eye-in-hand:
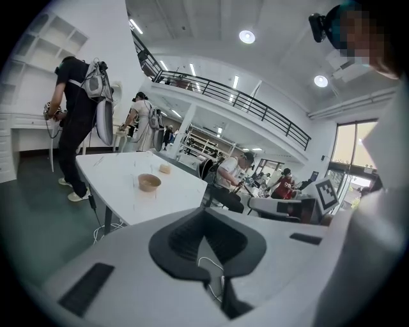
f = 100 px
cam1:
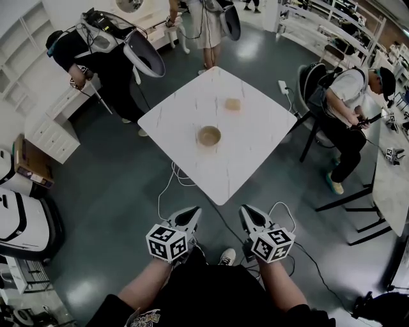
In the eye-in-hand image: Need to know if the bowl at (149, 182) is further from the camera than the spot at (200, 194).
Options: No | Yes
No
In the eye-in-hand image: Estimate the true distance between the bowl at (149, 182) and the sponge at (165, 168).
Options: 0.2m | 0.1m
0.2m
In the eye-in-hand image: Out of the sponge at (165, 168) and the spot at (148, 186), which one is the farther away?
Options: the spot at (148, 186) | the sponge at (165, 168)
the sponge at (165, 168)
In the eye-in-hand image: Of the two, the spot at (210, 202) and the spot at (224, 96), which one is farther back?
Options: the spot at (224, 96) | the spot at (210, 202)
the spot at (224, 96)
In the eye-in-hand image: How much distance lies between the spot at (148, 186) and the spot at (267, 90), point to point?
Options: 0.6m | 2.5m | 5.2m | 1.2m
5.2m
